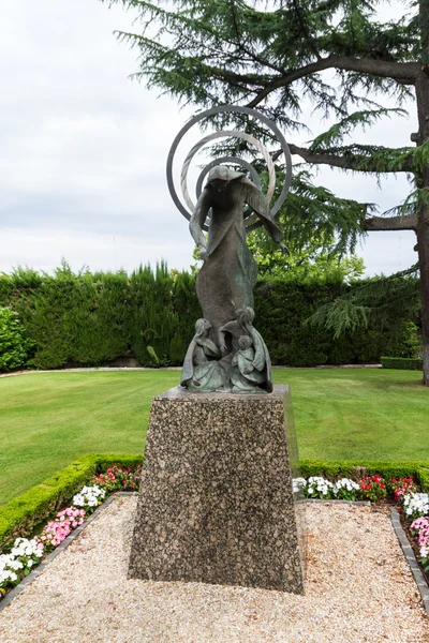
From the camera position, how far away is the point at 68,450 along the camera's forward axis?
5953 millimetres

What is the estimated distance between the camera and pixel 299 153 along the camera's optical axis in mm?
11523

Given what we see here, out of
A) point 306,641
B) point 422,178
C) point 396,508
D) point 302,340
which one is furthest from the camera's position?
point 302,340

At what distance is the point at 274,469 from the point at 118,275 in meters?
13.2

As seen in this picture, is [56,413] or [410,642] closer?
[410,642]

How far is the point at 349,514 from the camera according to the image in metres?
4.07

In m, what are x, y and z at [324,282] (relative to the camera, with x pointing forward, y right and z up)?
(14.66, 3.55, 1.26)

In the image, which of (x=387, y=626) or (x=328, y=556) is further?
(x=328, y=556)

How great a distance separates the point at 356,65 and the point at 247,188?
30.7 ft

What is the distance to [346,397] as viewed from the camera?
30.3 ft

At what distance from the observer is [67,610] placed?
8.95 feet

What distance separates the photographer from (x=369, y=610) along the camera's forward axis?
269 cm

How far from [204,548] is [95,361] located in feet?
42.6

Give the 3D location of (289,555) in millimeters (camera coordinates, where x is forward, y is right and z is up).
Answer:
(2871, 471, -1481)

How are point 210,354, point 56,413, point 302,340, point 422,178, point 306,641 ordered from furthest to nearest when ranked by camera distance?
1. point 302,340
2. point 422,178
3. point 56,413
4. point 210,354
5. point 306,641

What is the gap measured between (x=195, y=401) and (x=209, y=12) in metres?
9.91

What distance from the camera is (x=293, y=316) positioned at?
47.6 ft

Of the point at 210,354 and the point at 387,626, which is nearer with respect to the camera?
the point at 387,626

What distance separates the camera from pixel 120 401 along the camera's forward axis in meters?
9.11

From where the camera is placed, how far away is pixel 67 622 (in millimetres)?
2617

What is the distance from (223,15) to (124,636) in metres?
11.0

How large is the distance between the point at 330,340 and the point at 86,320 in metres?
7.97

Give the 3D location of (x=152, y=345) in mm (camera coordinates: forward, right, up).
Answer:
(14961, -2031, -795)
